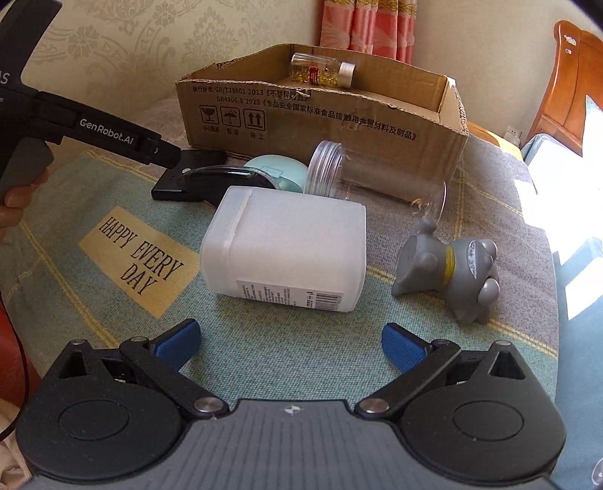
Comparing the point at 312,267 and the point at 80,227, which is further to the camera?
the point at 80,227

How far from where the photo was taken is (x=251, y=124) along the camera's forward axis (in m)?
0.22

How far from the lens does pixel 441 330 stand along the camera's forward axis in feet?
0.49

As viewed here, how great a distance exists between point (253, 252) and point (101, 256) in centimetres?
13.6

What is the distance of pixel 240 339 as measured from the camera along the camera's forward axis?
149 millimetres

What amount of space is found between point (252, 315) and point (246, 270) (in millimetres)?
35

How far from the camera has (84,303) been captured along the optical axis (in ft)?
0.51

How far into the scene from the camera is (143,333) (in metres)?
0.15

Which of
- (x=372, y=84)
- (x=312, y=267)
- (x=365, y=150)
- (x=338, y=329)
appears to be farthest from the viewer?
(x=372, y=84)

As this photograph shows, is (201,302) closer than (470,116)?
Yes

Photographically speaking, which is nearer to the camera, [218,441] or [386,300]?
[218,441]

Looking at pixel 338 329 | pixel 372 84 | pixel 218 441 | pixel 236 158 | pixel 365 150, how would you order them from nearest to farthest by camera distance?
1. pixel 218 441
2. pixel 338 329
3. pixel 365 150
4. pixel 236 158
5. pixel 372 84

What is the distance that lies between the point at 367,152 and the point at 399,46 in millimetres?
993

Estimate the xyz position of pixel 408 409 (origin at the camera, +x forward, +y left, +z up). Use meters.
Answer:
(0.053, -0.026, -0.034)

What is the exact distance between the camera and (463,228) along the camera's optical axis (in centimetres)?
20.4

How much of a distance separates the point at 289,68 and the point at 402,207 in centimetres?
28.1

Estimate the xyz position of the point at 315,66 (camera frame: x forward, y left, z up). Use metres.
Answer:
(0.326, -0.034, 0.269)

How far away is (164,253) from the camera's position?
184 millimetres

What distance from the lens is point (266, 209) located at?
0.15 m

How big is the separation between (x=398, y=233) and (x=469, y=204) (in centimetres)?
9.4

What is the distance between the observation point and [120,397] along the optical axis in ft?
0.17

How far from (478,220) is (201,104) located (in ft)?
0.89

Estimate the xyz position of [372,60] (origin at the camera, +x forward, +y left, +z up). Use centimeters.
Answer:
(31.9, -11.7, 28.5)
